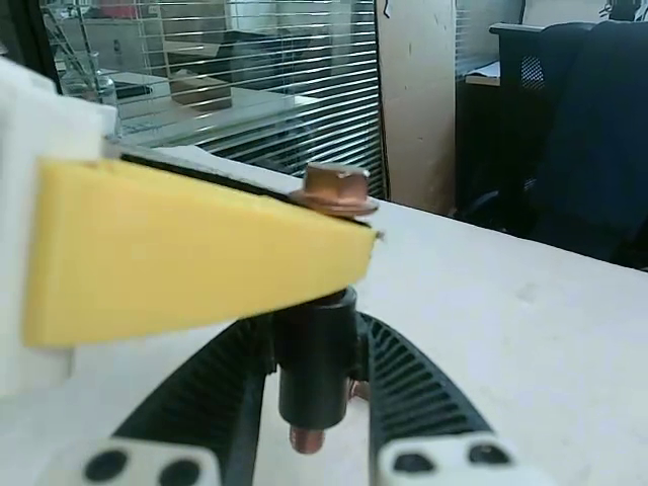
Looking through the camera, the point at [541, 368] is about 0.301 meters away.
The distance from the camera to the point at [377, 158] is 1.831 meters.
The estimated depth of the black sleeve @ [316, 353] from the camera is 0.115 meters.
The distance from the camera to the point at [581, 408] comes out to 0.270 meters.
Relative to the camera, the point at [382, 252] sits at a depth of 0.450 meters.
